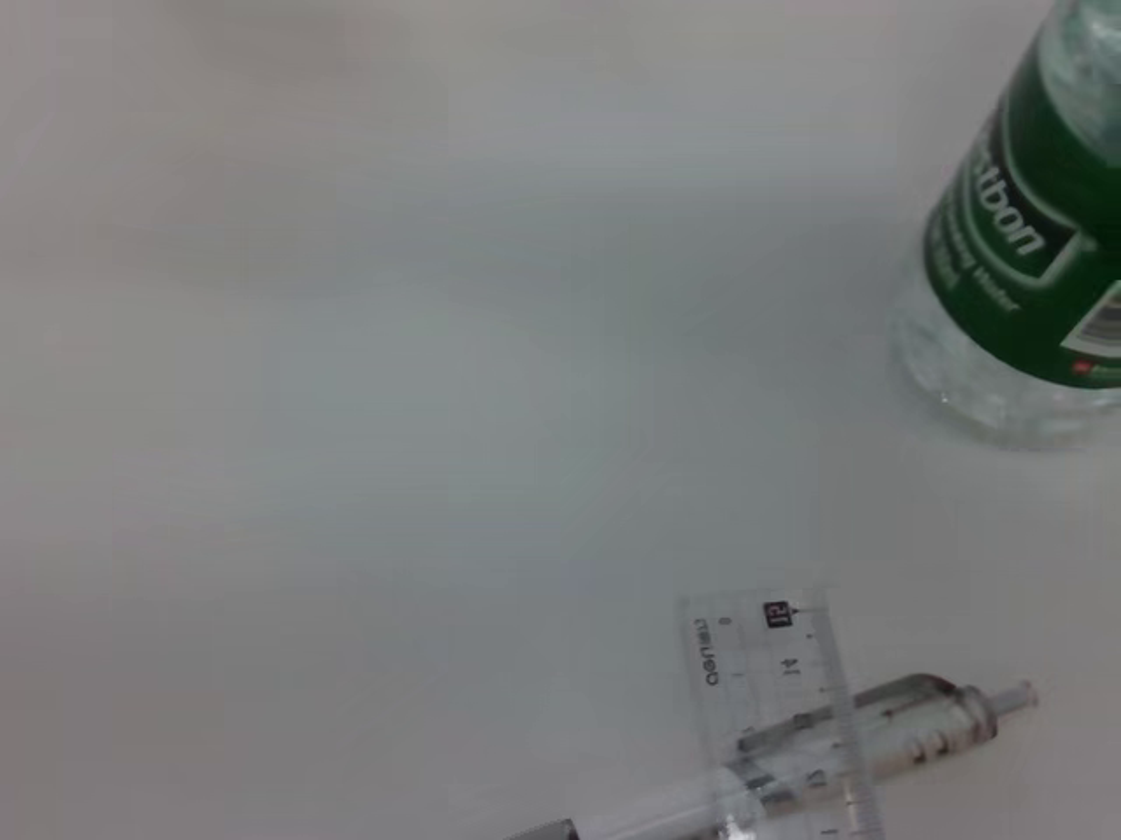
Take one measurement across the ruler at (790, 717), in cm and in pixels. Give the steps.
Physical size ~ 3.0 cm
Opposite edges: (700, 732), (854, 707)
Apparent size = sqrt((854 - 700)**2 + (732 - 707)**2) = 156 px
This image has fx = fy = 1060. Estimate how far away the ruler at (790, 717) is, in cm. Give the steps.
Distance from the camera = focal length * physical size / apparent size = 1060 * 3.0 / 156 = 20.4 cm
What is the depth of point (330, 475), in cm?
22.0
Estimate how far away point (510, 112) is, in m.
0.279
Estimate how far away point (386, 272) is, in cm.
24.7
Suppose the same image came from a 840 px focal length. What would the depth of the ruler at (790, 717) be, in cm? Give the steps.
Distance from the camera = focal length * physical size / apparent size = 840 * 3.0 / 156 = 16.2 cm
